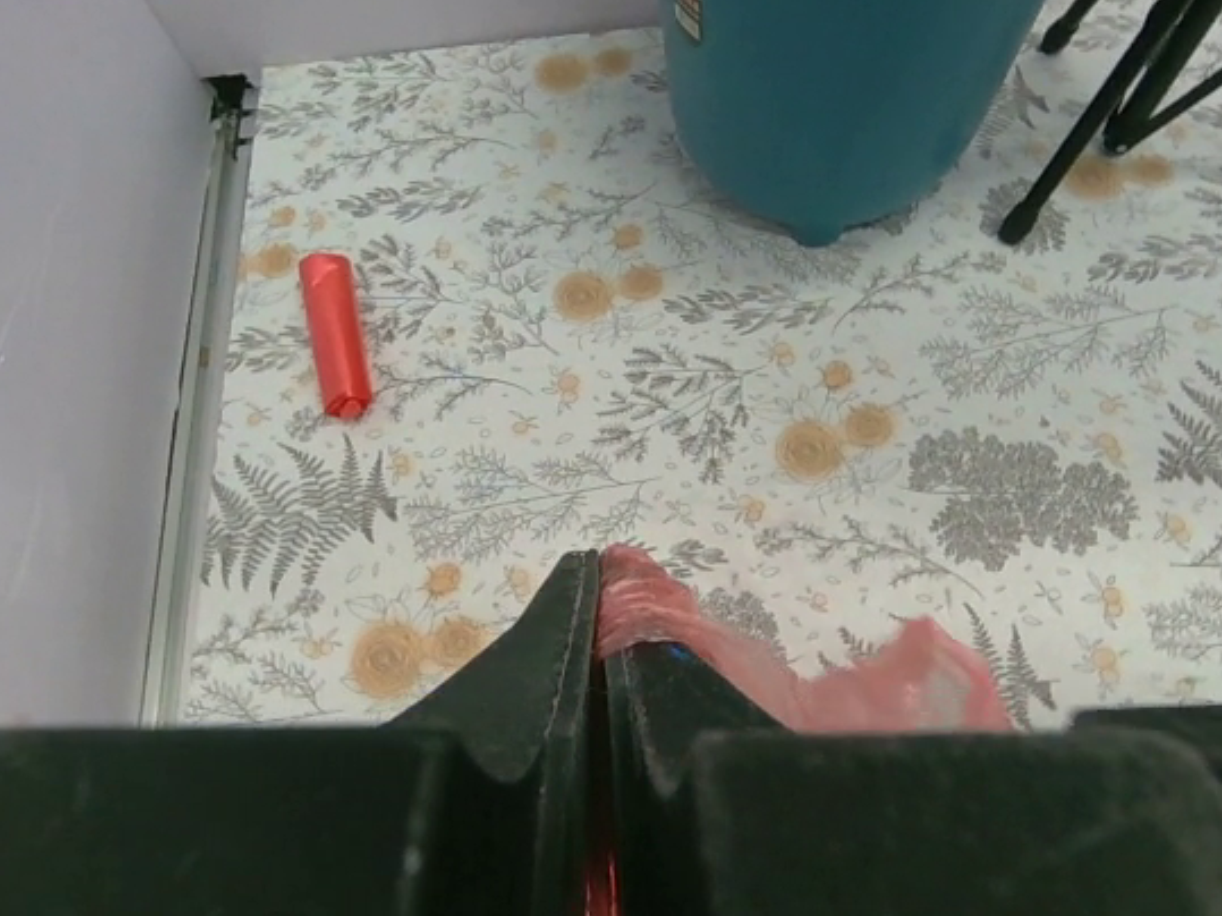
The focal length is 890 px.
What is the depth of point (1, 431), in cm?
45.3
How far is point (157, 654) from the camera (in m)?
0.541
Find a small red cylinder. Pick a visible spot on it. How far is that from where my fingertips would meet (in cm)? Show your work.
Where the fingertips would meet: at (599, 574), depth ~ 14.9 cm
Small red cylinder: at (334, 327), depth ~ 57.5 cm
Forward = object depth - fingertip depth = 57.5 - 14.9 = 42.6 cm
Right of the fingertips ~ -17.6 cm
Down from the fingertips ~ -10.8 cm
Distance = sqrt(forward**2 + right**2 + down**2) = sqrt(42.6**2 + (-17.6)**2 + (-10.8)**2) = 47.3 cm
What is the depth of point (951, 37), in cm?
42.8
